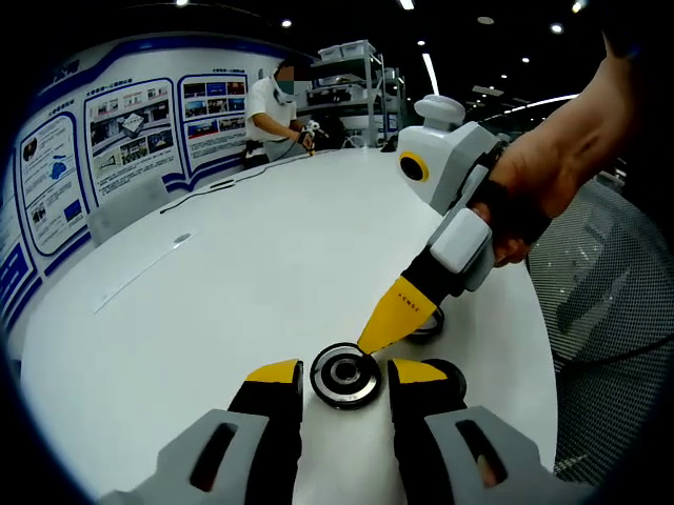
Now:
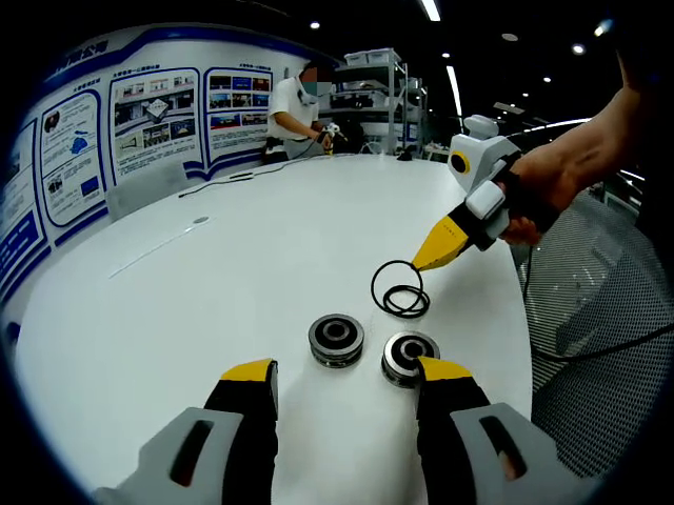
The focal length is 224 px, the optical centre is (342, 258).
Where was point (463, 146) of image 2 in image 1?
moved
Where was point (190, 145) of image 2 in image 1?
[169, 157]
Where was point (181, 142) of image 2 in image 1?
[160, 155]
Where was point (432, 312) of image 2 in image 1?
[450, 335]
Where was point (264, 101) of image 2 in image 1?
[241, 104]
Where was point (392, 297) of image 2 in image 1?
hidden
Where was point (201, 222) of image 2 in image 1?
[186, 238]
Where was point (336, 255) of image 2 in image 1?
[333, 269]
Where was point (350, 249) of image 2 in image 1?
[348, 261]
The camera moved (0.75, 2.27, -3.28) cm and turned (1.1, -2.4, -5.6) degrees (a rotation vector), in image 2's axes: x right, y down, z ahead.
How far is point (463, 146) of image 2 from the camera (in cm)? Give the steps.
Match in image 1: it moved, so can't triangulate
Estimated depth ≈ 19.2 cm
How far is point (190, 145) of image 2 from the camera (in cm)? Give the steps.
Match in image 1: (169, 157)
Lens distortion: too large to triangulate
Estimated depth ≈ 157.4 cm
